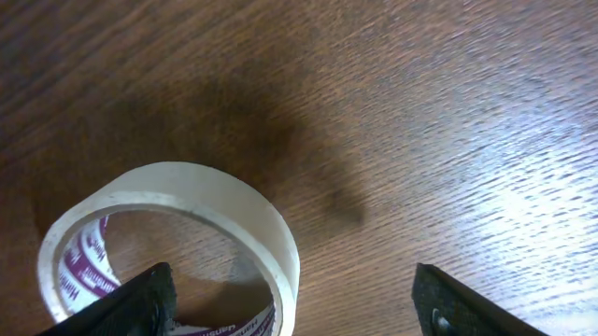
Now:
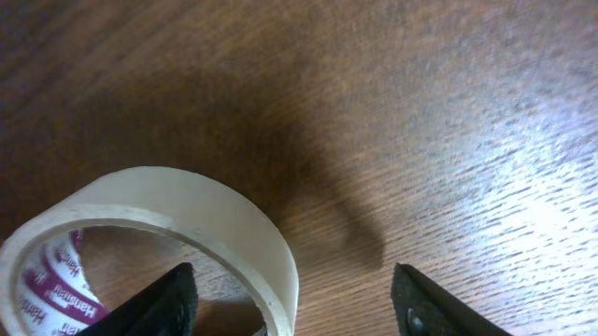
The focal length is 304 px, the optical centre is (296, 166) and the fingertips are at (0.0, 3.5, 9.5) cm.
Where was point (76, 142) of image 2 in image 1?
[107, 141]
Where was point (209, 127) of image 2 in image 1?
[223, 127]
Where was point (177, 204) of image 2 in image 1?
[197, 192]
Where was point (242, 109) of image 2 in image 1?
[252, 112]
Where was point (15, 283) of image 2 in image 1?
[57, 261]
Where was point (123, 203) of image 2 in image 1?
[153, 190]
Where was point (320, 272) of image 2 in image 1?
[318, 256]
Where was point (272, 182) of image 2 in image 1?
[277, 175]
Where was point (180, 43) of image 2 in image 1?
[201, 56]
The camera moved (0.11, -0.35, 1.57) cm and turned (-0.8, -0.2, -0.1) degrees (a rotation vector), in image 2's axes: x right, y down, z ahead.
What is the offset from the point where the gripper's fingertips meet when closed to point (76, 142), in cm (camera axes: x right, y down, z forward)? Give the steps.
Match in image 1: (107, 141)
Lens distortion: small
Without the rotation = (107, 141) rotated by (0.8, 0.2, 0.1) degrees = (108, 136)
Parallax in x = 108 − 76 = 32 px
Pixels from centre = 108 − 296 = -188 px
Depth = (focal length × move right − pixels from centre × move ahead) ÷ parallax = (304 × 0.11 − (-188) × 1.57) ÷ 32 = (33.44 − (-295.16)) ÷ 32 = 328.6 ÷ 32 = 10.3 cm
Right of the camera = (x − centre x) × depth ÷ focal length = (76 − 296) × 10.3 ÷ 304 = -7.5 cm
Down from the camera = (y − centre y) × depth ÷ focal length = (142 − 166) × 10.3 ÷ 304 = -0.8 cm
From the fingertips = (right, down, depth) − fingertips = (-7.5, -0.8, 10.3) − (0.0, 3.5, 9.5) = (-7.5, -4.3, 0.8) cm
Would closing now pinch that exact spot? no
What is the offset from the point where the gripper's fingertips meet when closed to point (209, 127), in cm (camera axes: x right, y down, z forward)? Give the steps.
Match in image 1: (223, 127)
Lens distortion: small
Without the rotation = (223, 127) rotated by (0.8, 0.2, 0.1) degrees = (224, 123)
Parallax in x = 224 − 209 = 15 px
Pixels from centre = 224 − 296 = -72 px
Depth = (focal length × move right − pixels from centre × move ahead) ÷ parallax = (304 × 0.11 − (-72) × 1.57) ÷ 15 = (33.44 − (-113.04)) ÷ 15 = 146.48 ÷ 15 = 9.8 cm
Right of the camera = (x − centre x) × depth ÷ focal length = (209 − 296) × 9.8 ÷ 304 = -2.8 cm
Down from the camera = (y − centre y) × depth ÷ focal length = (127 − 166) × 9.8 ÷ 304 = -1.3 cm
From the fingertips = (right, down, depth) − fingertips = (-2.8, -1.3, 9.8) − (0.0, 3.5, 9.5) = (-2.8, -4.8, 0.3) cm
Would closing now pinch that exact spot? no
